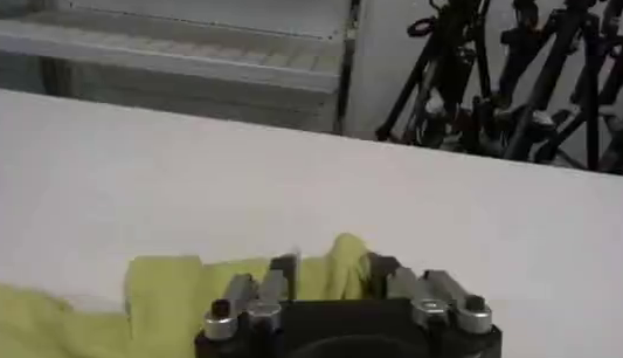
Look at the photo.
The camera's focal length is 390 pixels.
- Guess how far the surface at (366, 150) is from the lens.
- 36.8 centimetres
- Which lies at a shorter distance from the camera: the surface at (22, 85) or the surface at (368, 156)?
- The surface at (368, 156)
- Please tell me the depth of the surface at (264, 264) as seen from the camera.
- 22.5 centimetres
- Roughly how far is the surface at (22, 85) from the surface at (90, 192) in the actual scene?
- 119.9 centimetres
